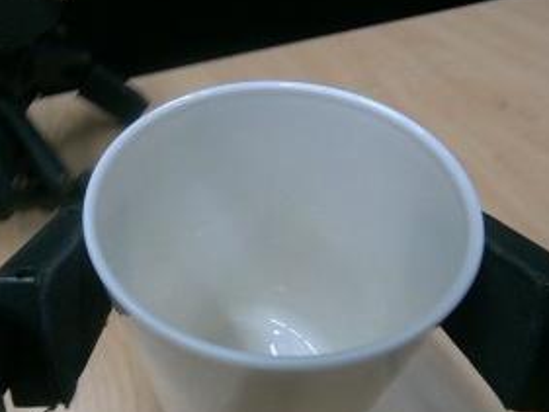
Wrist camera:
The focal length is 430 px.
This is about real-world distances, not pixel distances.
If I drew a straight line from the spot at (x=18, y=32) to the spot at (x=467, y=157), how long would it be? 24.6 cm.
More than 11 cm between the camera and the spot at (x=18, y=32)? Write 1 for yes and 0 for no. 1
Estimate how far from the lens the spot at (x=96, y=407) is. 15.2 cm.
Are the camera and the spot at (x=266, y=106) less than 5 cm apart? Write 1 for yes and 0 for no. 0
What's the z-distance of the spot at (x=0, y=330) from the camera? 6.2 cm.
